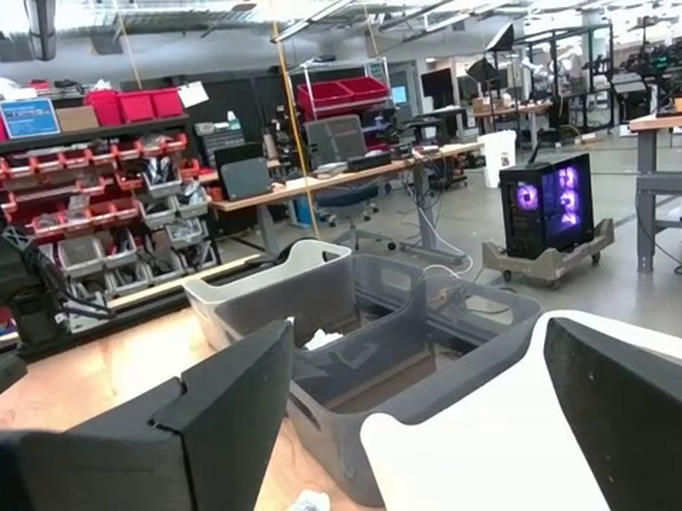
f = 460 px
Tell which is farther away: the surface at (303, 230) or the surface at (472, 88).
surface at (472, 88)
camera to the surface at (310, 321) distance pls
Report lengths in m.
0.56
Depth-wise, the surface at (438, 249) or the surface at (615, 146): which comes first?
surface at (438, 249)
